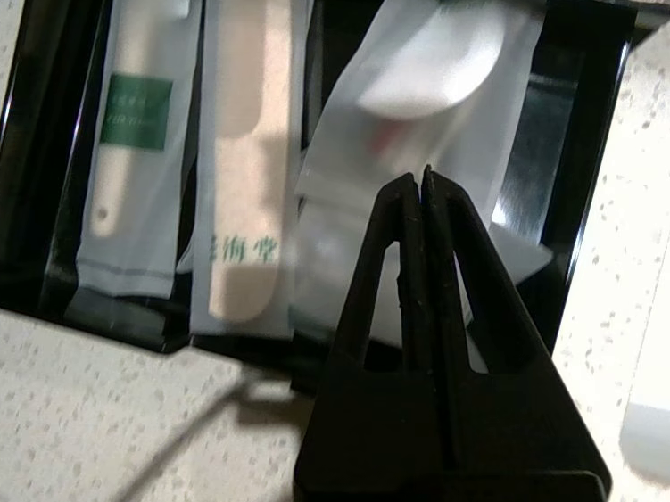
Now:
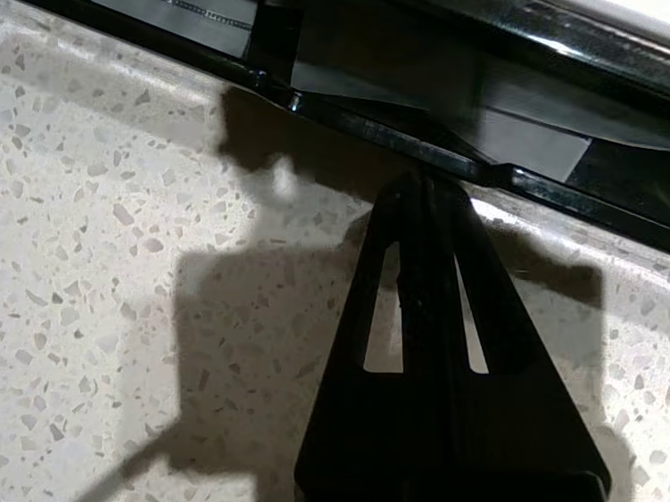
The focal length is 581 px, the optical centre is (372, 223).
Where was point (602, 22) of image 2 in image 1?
out of view
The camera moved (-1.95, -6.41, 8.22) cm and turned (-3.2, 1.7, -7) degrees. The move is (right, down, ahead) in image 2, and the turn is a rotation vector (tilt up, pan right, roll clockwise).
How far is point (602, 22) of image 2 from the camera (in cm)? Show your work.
Match in image 1: out of view, so can't triangulate
Estimated depth ~ 8.7 cm
